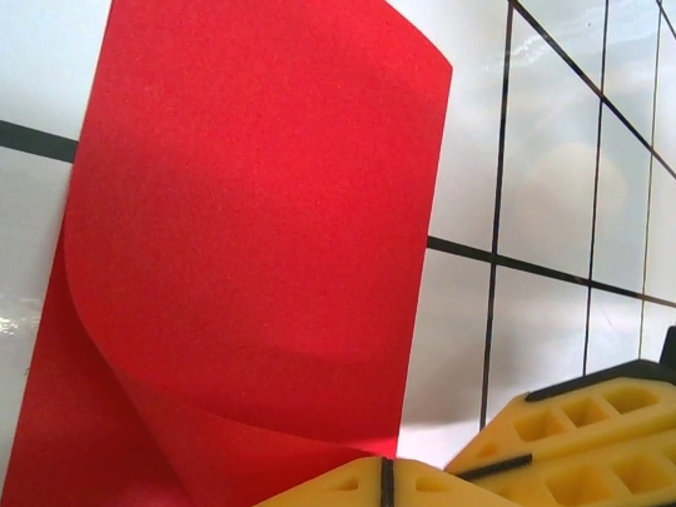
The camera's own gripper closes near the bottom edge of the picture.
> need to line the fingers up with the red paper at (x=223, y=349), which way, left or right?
left
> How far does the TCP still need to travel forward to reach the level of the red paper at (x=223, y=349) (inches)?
0.8 inches
